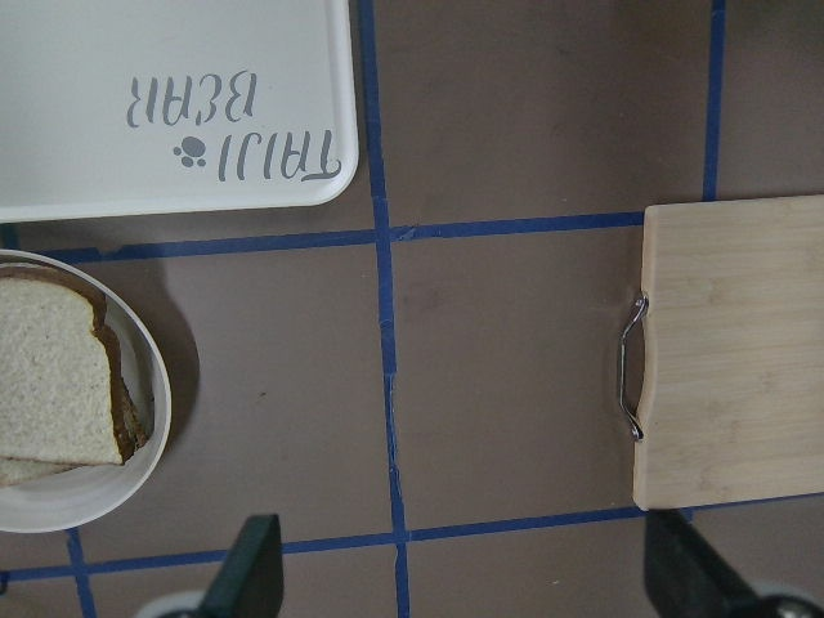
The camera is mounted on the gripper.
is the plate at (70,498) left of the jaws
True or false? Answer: true
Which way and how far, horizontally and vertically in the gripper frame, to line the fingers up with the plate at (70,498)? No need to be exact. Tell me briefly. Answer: It's 261mm to the left and 109mm down.
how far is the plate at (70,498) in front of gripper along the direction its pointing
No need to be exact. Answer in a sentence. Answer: Only counting the approach direction, the plate at (70,498) is forward of the fingertip plane by 259mm.
